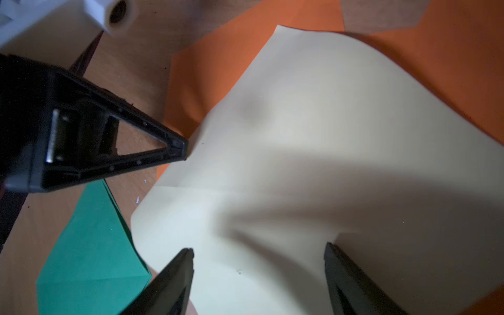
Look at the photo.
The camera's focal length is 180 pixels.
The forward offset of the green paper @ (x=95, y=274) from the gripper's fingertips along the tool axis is 0.06 m.
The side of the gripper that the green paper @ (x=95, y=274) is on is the left.
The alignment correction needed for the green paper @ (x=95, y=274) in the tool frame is 0.18 m left and 0.11 m down.
